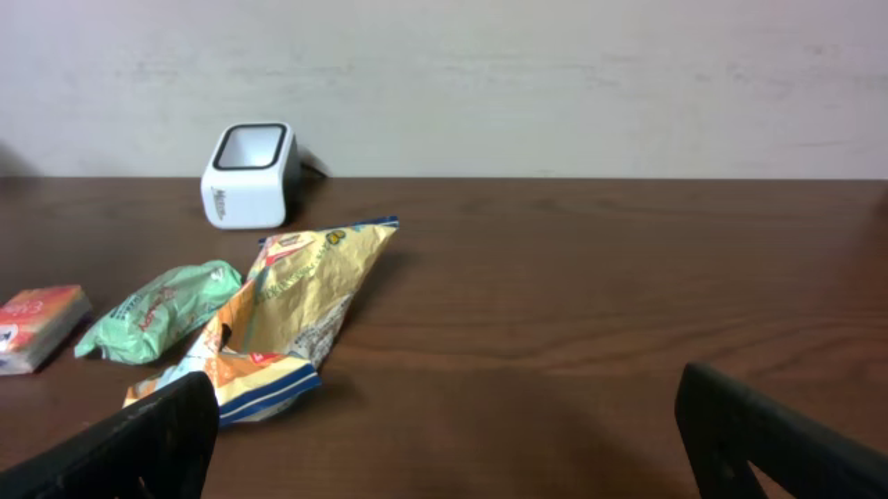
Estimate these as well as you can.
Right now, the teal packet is 315 mm from the gripper tips.
